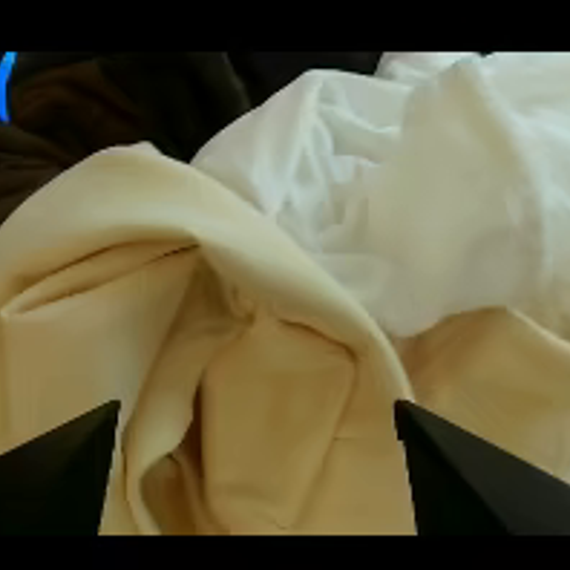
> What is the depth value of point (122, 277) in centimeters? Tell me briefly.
Roughly 22.1 centimeters from the viewpoint.
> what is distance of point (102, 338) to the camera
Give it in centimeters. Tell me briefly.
Close to 21.6 centimeters.
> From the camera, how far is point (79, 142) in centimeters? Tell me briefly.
Approximately 34.1 centimeters.
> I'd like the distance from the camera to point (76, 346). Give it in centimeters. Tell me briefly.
21.3 centimeters from the camera.
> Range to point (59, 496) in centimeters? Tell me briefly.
Around 12.5 centimeters.
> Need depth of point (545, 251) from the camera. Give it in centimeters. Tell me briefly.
Around 23.1 centimeters.
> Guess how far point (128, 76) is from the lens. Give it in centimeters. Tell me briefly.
The depth is 33.7 centimeters.
